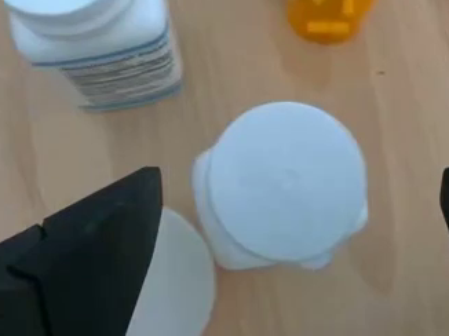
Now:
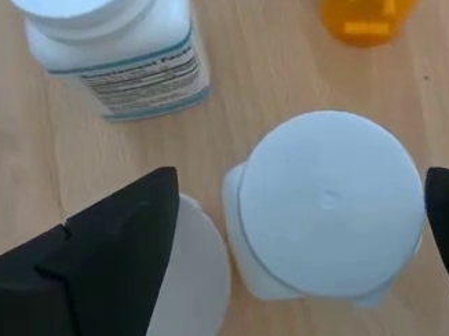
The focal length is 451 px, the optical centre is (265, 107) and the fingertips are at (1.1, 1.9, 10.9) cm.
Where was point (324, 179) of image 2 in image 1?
[283, 162]
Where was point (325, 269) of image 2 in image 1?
[282, 237]
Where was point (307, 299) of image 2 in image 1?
[269, 265]
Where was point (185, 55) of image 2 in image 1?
[160, 50]
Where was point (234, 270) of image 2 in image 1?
[213, 257]
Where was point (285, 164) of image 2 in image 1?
[248, 147]
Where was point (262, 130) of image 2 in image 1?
[229, 118]
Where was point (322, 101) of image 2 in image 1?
[285, 92]
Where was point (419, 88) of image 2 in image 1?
[374, 82]
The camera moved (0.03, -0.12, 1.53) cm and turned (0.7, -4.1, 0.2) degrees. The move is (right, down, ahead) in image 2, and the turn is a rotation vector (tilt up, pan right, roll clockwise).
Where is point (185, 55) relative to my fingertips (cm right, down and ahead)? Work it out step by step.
Match in image 1: (160, 50)
Lens distortion: small
With the camera's turn undone = (160, 50) rotated by (-0.7, 4.1, -0.2) degrees = (193, 57)
Disparity in x = 193 - 185 = 8 px, too small to triangulate
Depth ~ 14.7 cm
Right of the camera = (x - centre x) * depth / focal length = (185 - 265) * 14.7 / 451 = -2.6 cm
Down from the camera = (y - centre y) * depth / focal length = (55 - 107) * 14.7 / 451 = -1.7 cm
From the fingertips = (right, down, depth) - fingertips = (-2.6, -1.7, 14.7) - (1.1, 1.9, 10.9) = (-3.7, -3.6, 3.8) cm
Between the fingers? no
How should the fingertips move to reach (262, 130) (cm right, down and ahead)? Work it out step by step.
Match in image 1: (229, 118)
Lens distortion: small
With the camera's turn undone = (229, 118) rotated by (-0.7, 4.1, -0.2) degrees = (261, 124)
Disparity in y = 124 - 130 = -6 px, too small to triangulate
Depth ~ 18.6 cm
Right of the camera = (x - centre x) * depth / focal length = (262 - 265) * 18.6 / 451 = -0.1 cm
Down from the camera = (y - centre y) * depth / focal length = (130 - 107) * 18.6 / 451 = 0.9 cm
From the fingertips = (right, down, depth) - fingertips = (-0.1, 0.9, 18.6) - (1.1, 1.9, 10.9) = (-1.2, -1.0, 7.7) cm
Between the fingers? no
